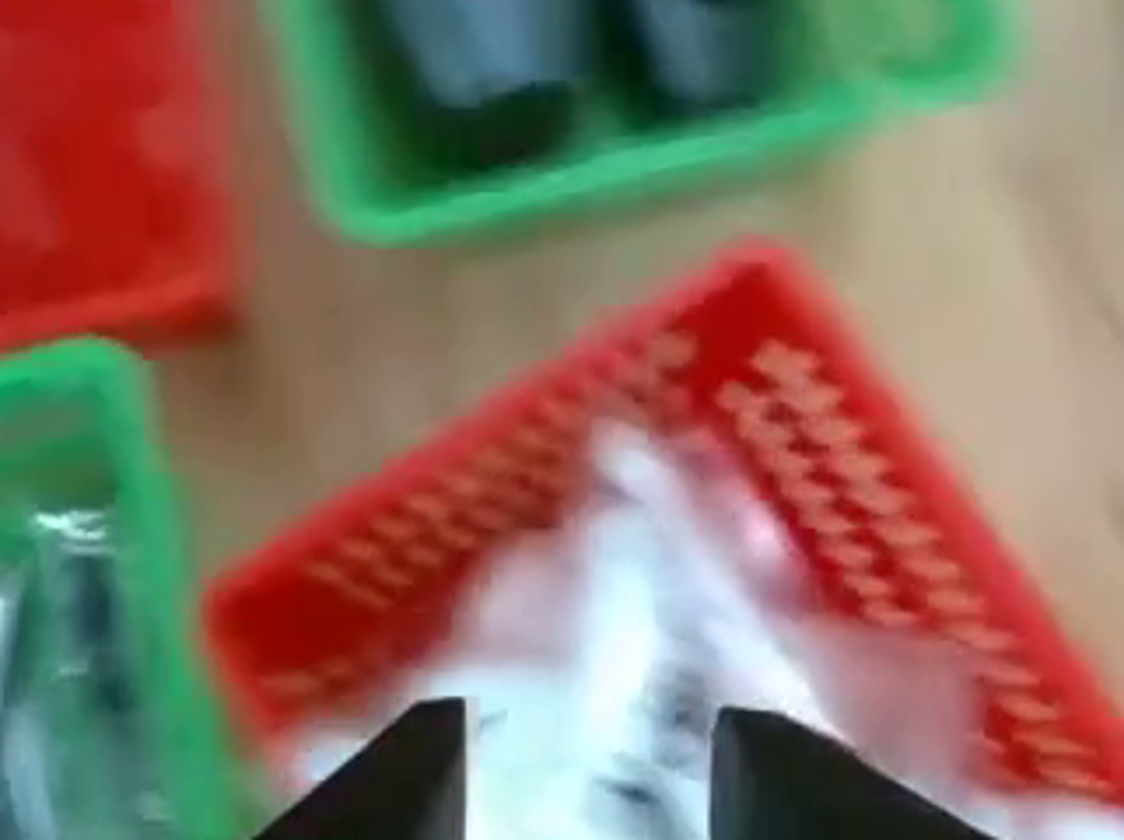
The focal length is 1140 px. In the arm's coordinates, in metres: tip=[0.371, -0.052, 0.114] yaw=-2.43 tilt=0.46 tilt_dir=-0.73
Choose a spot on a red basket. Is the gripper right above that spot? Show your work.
Red basket: at (898, 544)
Spot straight below the gripper: (578, 719)
Error right in the image ≈ 0.055 m
Error up in the image ≈ 0.028 m
Image right, in the arm's axes = (cos(yaw), sin(yaw)) = (cos(-2.43), sin(-2.43)) = (-0.757, -0.653)
Image up, in the arm's axes = (-sin(yaw), cos(yaw)) = (0.653, -0.757)
Move = error right × image right + error up × image up = 0.055 × (-0.757, -0.653) + 0.028 × (0.653, -0.757) = (-0.023, -0.057) m
Target = tip + move = (0.371, -0.052) + (-0.023, -0.057) = (0.348, -0.109) m
Length of the move = √((-0.023)² + (-0.057)²) = 0.061 m
Lined up (within 0.02 m)? 0.061 ≥ 0.02, so no
